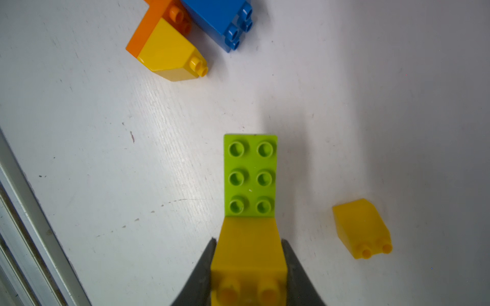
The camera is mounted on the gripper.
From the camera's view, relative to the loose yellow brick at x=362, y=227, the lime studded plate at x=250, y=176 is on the left.
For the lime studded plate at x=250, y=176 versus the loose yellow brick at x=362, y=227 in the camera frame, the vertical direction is up.
